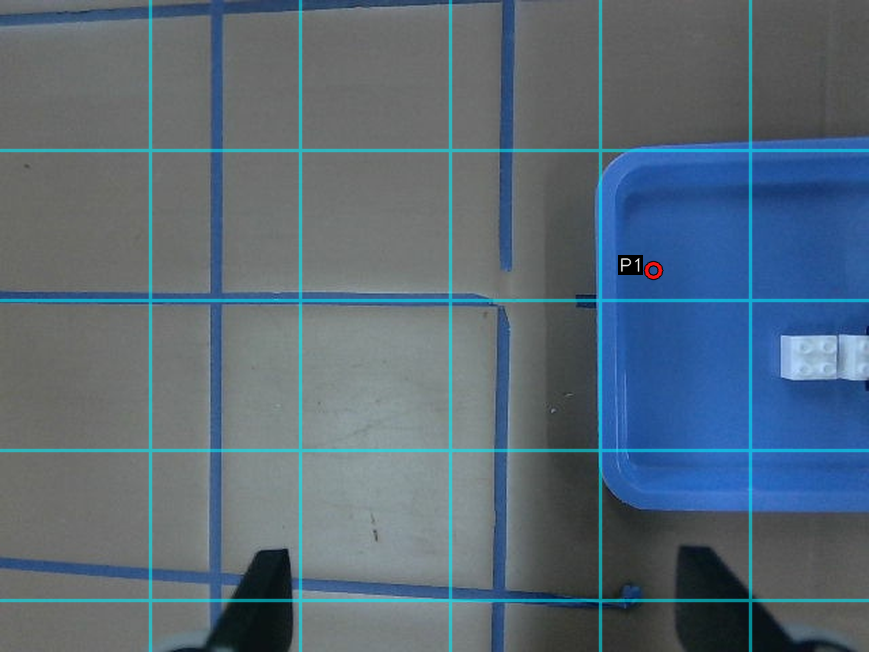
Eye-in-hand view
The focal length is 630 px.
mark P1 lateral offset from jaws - Right by 15.2 cm
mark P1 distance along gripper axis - 33.7 cm
